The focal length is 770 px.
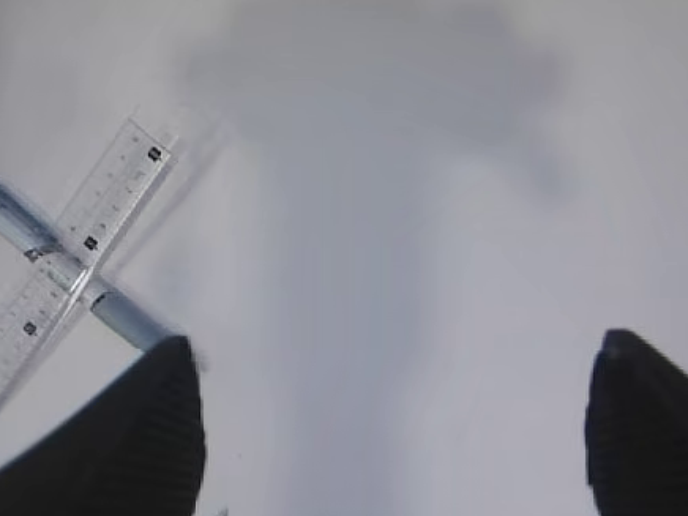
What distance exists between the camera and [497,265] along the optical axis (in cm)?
33.0

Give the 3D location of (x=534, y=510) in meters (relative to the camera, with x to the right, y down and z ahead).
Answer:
(0.080, 0.105, 0.332)

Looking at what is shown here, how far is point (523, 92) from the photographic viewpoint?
0.33m

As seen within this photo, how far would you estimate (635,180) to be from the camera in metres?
0.32

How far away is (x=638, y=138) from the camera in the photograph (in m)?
0.32

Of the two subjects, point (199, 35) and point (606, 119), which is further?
point (199, 35)

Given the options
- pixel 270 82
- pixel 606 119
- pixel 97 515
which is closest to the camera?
pixel 97 515

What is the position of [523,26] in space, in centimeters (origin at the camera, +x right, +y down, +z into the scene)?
(7.7, -10.0, 32.5)

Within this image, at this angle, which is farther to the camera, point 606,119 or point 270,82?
point 270,82

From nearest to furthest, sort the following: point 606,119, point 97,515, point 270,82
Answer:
point 97,515
point 606,119
point 270,82

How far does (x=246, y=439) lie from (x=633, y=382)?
276 millimetres

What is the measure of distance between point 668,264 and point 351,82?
0.514ft

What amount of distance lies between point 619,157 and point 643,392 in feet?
0.80

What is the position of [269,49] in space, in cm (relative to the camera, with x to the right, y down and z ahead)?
(-3.4, -9.4, 34.7)

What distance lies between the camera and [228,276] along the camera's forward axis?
13.92 inches

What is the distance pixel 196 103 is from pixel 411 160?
0.10 metres

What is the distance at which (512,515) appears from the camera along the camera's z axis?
333 millimetres

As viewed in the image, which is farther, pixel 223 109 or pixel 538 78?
pixel 223 109

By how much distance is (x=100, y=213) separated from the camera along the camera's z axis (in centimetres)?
34.9

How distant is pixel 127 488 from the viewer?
3.73 inches

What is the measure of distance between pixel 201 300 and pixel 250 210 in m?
0.05

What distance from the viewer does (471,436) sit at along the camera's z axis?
33.5cm

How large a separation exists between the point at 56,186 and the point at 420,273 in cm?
17.3
